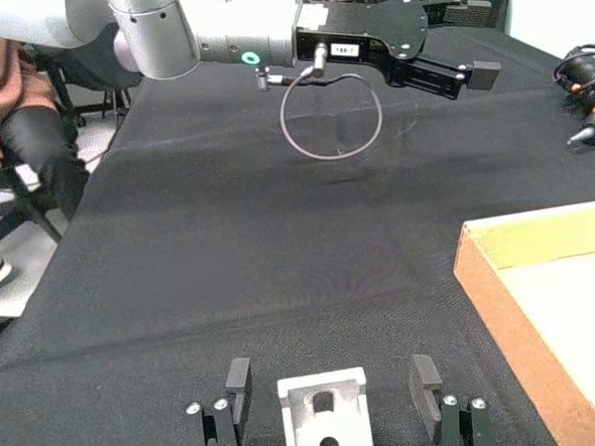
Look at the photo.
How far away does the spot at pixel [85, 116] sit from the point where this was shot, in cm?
Approximately 254.6 cm.
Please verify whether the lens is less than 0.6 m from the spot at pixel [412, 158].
yes
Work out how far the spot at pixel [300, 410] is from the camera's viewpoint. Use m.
Estimated at 0.165 m.
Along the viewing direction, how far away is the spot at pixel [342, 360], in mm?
Maybe 211 mm.
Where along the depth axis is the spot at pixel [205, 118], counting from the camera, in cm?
It's 47.7 cm away.
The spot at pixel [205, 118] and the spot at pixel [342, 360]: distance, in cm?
Estimated: 35.8 cm.
